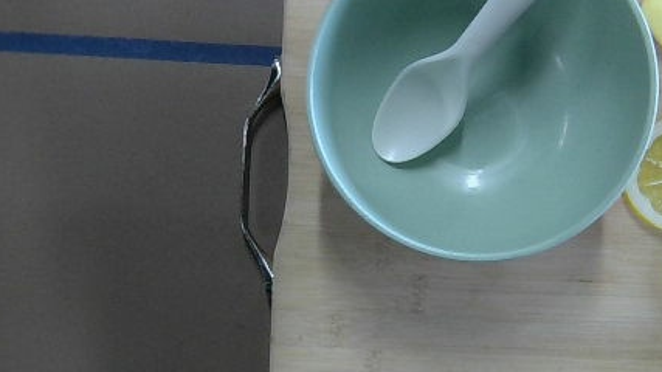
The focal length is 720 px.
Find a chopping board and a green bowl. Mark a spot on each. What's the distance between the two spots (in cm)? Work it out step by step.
Chopping board: pixel (569, 337), depth ≈ 35.4 cm
Green bowl: pixel (548, 144), depth ≈ 32.2 cm
Offset across the image ≈ 9.2 cm
Depth offset = 35.4 - 32.2 = 3.2 cm
Total distance = √(offset across the image² + depth offset²) = √(9.2² + 3.2²) = 9.7 cm
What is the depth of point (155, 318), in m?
0.362
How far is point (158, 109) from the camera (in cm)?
36.1
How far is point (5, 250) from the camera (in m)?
0.362
